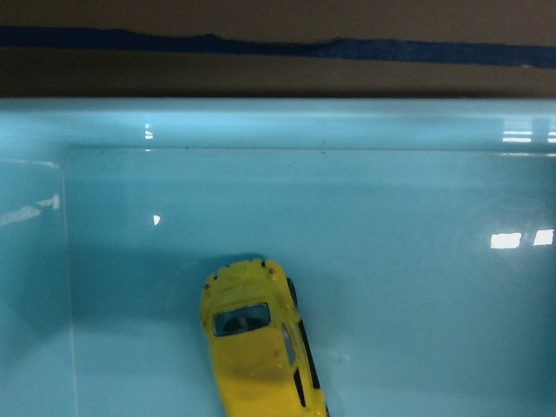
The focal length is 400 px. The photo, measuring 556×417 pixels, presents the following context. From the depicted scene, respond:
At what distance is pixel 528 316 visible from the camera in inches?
7.90

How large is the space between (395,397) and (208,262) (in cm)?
12.2

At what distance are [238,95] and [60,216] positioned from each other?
11.5cm

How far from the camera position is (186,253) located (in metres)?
0.214

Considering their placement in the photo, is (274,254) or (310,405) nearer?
(310,405)

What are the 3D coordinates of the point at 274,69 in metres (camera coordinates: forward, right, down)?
(0.199, -0.002, -0.068)

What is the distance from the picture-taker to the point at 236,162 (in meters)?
0.205

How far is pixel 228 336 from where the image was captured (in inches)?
6.99

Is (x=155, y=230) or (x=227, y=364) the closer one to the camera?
(x=227, y=364)

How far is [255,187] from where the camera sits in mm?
206

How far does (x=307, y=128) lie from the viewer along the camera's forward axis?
12.9 cm

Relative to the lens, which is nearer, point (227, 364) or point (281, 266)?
point (227, 364)

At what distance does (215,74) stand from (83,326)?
156mm

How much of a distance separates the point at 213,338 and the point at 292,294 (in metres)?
0.044

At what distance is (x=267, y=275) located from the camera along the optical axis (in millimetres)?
194

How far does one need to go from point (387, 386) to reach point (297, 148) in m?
0.133

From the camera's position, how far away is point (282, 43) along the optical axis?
7.76 inches

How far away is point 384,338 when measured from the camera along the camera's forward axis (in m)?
0.209

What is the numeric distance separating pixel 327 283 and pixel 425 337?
0.057m

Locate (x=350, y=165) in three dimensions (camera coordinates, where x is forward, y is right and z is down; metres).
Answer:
(0.200, 0.036, -0.021)

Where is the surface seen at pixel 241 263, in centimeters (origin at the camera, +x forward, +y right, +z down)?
(20.3, -1.9, 2.8)
